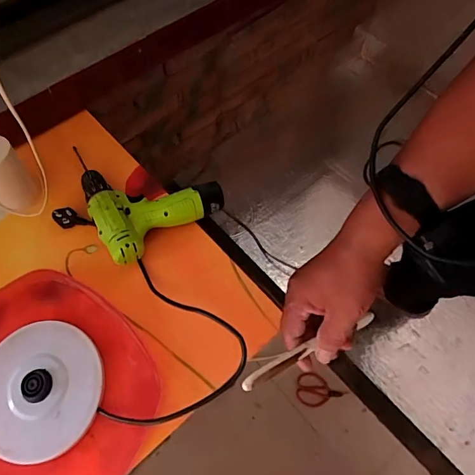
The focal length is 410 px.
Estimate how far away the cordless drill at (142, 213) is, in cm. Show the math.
Opposite edges: (82, 188), (223, 202)
Physical size ≈ 22.5 cm
Size in the image = √((223 − 82)² + (202 − 188)²) = 142 px
Distance = focal length × physical size ÷ size in the image = 410 × 22.5 ÷ 142 = 65.0 cm
